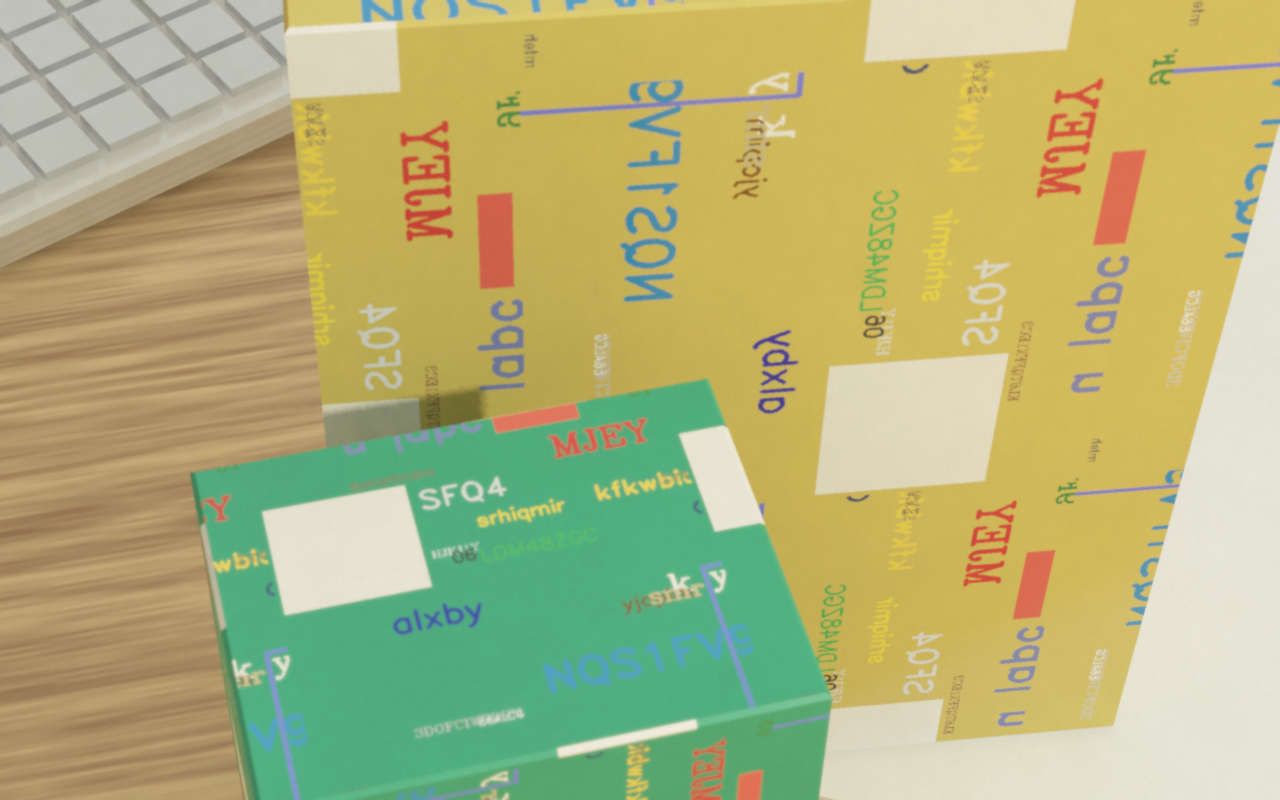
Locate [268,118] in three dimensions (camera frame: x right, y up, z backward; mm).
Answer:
(-102, 77, -701)

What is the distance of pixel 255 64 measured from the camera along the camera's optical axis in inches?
27.79

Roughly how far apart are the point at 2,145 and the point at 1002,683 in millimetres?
308

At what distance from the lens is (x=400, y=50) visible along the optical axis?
0.41m

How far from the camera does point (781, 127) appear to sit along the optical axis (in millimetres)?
433

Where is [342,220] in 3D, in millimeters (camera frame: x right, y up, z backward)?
(-51, 31, -437)

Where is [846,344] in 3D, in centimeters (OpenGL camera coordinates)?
(3.8, 1.0, -47.6)

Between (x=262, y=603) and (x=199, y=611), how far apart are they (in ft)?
0.72

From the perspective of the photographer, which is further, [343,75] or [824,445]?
[824,445]

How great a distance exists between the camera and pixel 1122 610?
549 millimetres

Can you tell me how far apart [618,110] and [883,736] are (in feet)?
0.66

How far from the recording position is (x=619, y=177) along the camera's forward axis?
437mm

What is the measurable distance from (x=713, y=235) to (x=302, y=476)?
90 millimetres

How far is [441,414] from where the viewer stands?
47.6 cm

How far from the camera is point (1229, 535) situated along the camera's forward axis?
24.45 inches

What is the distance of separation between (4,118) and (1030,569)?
0.32m

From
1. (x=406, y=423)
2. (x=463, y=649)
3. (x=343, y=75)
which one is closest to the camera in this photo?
(x=463, y=649)

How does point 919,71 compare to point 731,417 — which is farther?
point 731,417

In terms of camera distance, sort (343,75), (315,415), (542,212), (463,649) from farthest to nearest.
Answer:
(315,415) → (542,212) → (343,75) → (463,649)

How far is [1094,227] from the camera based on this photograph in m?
0.46

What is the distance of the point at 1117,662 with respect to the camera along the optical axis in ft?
1.85

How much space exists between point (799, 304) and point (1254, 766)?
18.4 cm

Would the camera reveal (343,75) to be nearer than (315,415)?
Yes
